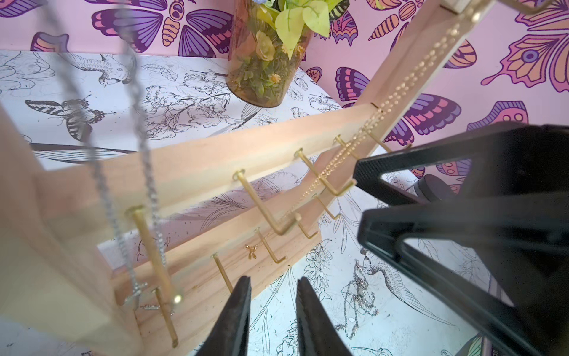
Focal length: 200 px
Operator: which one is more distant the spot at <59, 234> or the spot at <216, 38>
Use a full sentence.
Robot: Looking at the spot at <59, 234> and the spot at <216, 38>, the one further back is the spot at <216, 38>.
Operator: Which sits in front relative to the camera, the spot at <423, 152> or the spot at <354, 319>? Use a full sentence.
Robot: Of the spot at <423, 152> and the spot at <354, 319>, the camera is closer to the spot at <423, 152>.
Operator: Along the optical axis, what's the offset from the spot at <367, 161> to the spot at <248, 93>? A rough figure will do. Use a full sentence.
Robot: The camera's distance to the spot at <248, 93> is greater than its distance to the spot at <367, 161> by 0.31 m.
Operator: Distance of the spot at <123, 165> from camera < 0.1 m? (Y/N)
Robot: Y
